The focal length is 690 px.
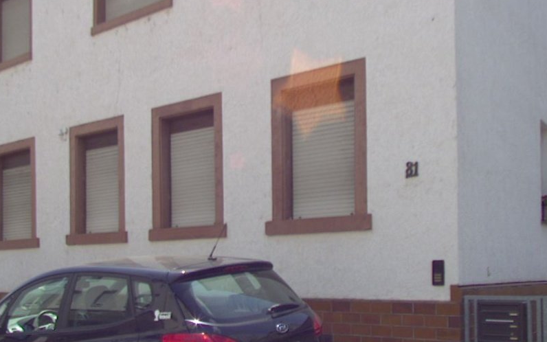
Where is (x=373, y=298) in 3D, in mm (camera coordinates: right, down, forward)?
(1077, 1338, 7353)

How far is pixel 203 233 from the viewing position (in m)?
8.95

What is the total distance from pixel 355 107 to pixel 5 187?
7.34 m

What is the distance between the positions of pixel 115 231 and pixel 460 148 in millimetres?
5229

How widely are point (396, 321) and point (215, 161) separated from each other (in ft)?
10.9

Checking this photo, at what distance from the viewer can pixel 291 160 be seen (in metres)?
8.36

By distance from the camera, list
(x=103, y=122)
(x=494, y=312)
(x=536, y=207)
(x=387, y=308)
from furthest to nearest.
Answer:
(x=103, y=122)
(x=536, y=207)
(x=387, y=308)
(x=494, y=312)

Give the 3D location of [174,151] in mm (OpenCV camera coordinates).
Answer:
(-1403, -256, 9664)

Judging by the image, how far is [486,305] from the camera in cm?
661

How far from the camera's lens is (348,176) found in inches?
312

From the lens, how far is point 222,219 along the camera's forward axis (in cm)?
883

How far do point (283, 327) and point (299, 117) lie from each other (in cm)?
397

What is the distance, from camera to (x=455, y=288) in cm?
682

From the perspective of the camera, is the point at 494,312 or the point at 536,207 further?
the point at 536,207

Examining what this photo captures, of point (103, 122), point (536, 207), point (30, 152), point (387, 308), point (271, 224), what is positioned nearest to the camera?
point (387, 308)

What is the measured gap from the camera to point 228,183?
8.79 m

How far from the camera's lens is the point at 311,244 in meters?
7.92

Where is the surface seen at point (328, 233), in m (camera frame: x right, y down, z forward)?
(0.61, 0.70, 7.82)

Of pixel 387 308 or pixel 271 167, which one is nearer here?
pixel 387 308

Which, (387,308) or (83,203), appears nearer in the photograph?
(387,308)

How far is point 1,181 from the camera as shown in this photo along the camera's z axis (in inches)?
486

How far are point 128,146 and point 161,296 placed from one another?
524cm

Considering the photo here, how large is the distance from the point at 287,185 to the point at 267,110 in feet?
3.09
